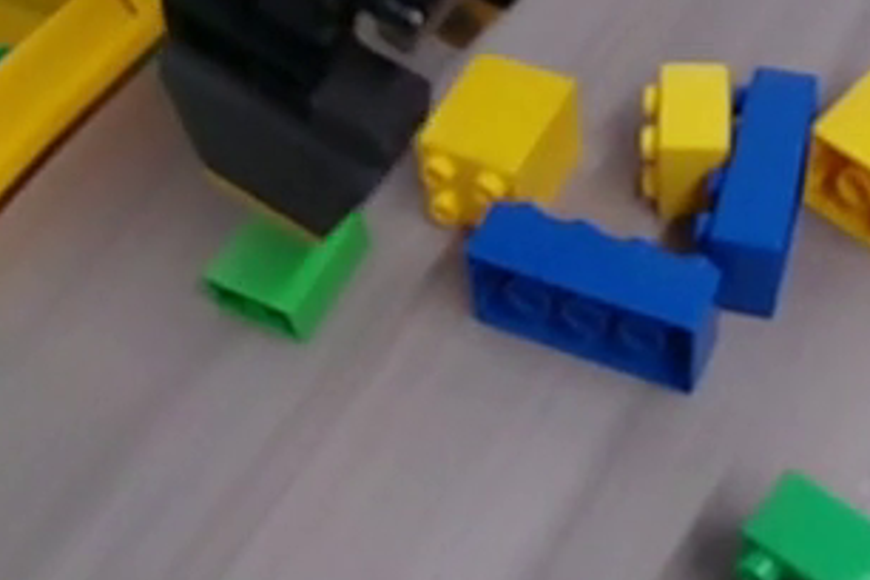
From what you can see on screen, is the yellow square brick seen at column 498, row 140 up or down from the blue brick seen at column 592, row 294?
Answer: up
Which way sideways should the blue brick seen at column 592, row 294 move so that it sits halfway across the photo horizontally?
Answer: left
